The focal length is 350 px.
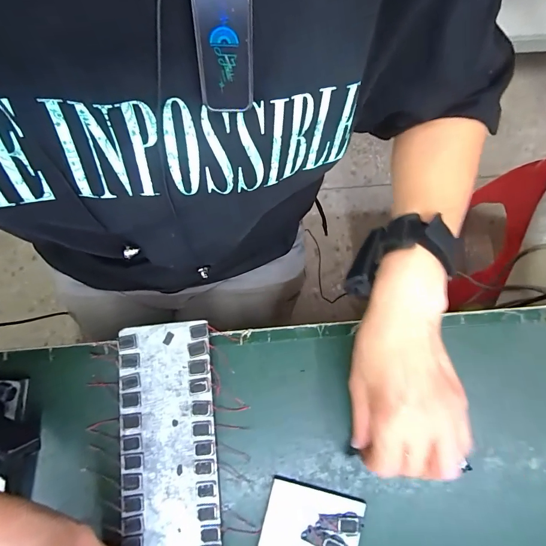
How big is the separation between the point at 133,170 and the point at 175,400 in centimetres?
19.5

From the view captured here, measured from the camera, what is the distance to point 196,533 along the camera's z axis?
11.24 inches

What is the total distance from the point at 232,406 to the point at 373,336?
0.470ft

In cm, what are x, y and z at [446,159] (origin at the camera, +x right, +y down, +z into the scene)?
(15.0, -9.7, 29.9)

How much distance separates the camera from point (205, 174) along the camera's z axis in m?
0.233

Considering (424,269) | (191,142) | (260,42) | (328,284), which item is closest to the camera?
(260,42)

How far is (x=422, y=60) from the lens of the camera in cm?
24.4

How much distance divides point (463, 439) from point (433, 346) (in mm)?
68

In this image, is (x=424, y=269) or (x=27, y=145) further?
(x=424, y=269)

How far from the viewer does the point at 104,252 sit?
1.037 ft

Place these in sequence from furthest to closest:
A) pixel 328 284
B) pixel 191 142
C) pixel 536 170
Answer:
pixel 328 284
pixel 536 170
pixel 191 142

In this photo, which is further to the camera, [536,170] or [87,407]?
[536,170]

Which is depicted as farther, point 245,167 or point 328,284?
point 328,284

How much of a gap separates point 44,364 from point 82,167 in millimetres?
204

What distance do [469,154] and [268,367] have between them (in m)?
0.257

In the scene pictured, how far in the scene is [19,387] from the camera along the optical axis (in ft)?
1.012

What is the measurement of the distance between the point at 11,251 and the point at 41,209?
106.0cm

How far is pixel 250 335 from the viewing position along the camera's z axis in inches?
13.03

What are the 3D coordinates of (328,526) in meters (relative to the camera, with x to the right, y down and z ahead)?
(0.047, 0.212, 0.284)

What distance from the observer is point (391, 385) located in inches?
9.25

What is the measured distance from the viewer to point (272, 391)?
32.0cm

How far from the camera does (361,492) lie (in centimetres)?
29.7

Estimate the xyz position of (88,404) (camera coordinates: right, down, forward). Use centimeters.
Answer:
(-16.3, 11.8, 31.9)
